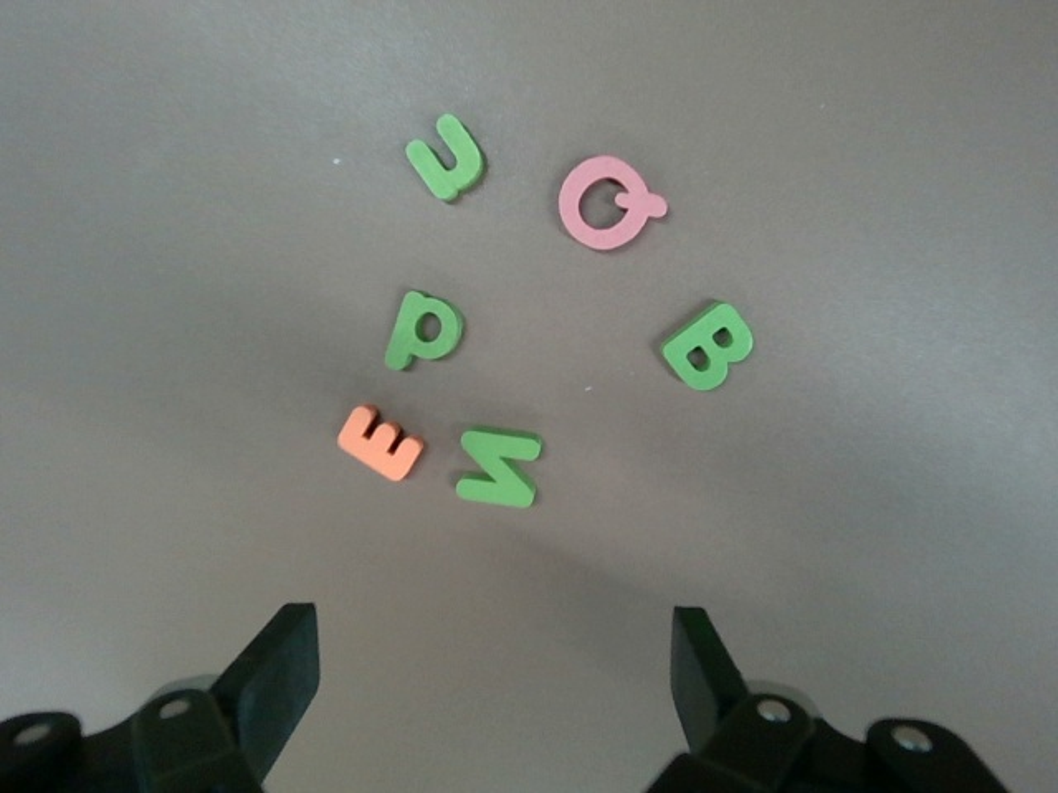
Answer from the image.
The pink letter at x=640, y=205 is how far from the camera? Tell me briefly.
9.1 inches or so.
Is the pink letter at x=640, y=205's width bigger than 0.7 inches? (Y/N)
Y
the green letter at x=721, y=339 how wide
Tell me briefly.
1.2 inches or so.
